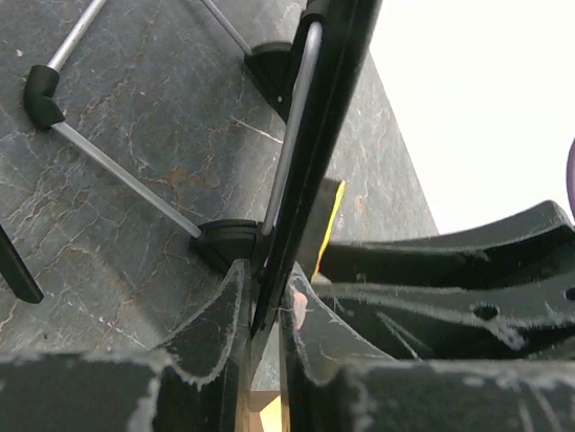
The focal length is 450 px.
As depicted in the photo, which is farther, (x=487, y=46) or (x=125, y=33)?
(x=487, y=46)

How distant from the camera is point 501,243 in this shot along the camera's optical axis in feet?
0.686

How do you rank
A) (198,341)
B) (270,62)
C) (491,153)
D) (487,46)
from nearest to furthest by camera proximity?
(198,341) → (270,62) → (487,46) → (491,153)

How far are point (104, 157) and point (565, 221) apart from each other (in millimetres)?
206

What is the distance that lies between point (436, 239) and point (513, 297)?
0.048 m

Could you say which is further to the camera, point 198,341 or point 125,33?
point 125,33

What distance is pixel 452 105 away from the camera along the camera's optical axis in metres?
0.659

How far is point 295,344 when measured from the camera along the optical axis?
0.085 meters

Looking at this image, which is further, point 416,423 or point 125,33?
point 125,33

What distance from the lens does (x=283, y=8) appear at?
40.3 cm

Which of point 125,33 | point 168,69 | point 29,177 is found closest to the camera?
point 29,177

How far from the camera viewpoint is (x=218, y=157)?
271mm

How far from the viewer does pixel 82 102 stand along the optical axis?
7.64 inches

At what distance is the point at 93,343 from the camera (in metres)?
0.174

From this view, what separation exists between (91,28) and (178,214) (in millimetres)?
97

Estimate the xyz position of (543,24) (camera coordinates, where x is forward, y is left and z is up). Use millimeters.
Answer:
(577, -322, 242)

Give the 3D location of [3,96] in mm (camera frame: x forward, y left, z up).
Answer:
(164, 106, 45)

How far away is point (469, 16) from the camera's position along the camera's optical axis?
0.597 m

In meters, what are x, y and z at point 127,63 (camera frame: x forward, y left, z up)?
(0.223, 0.081, 0.076)

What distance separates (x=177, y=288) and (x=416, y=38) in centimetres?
54.9

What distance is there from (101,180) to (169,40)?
0.106m

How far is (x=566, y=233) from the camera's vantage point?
205mm

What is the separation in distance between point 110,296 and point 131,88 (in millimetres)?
103
